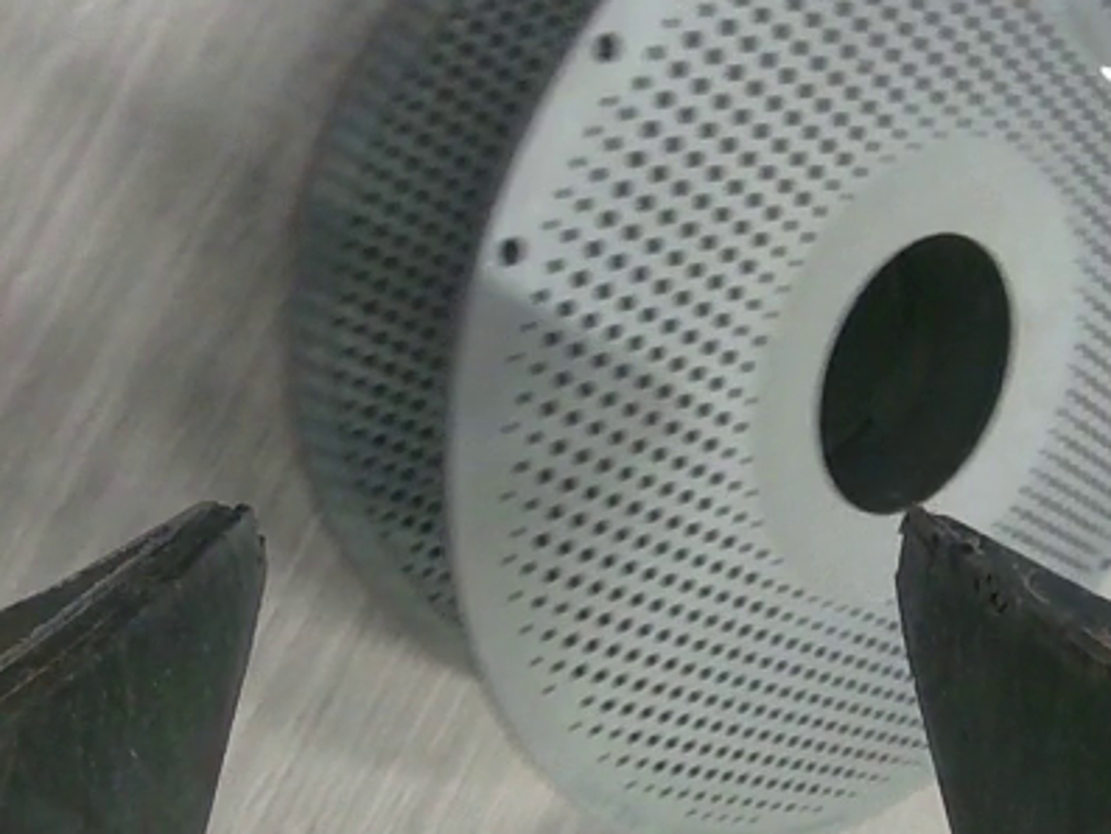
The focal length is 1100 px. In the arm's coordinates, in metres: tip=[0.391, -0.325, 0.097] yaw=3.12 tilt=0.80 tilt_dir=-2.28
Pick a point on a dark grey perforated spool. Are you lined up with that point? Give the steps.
Dark grey perforated spool: pixel (908, 37)
Going straight down, the gripper lands at: (526, 497)
Offset right in the picture ≈ 0.070 m
Offset up in the picture ≈ 0.066 m
Picture right, in the arm's axes = (cos(yaw), sin(yaw)) = (cos(3.12), sin(3.12)) = (-1.000, 0.022)
Picture up, in the arm's axes = (-sin(yaw), cos(yaw)) = (-0.022, -1.000)
Move = offset right × picture right + offset up × picture up = 0.070 × (-1.000, 0.022) + 0.066 × (-0.022, -1.000) = (-0.071, -0.064) m
Goal = tip + move = (0.391, -0.325) + (-0.071, -0.064) = (0.320, -0.389) m
Distance to move = √((-0.071)² + (-0.064)²) = 0.096 m
Lined up (within 0.02 m)? 0.096 ≥ 0.02, so no
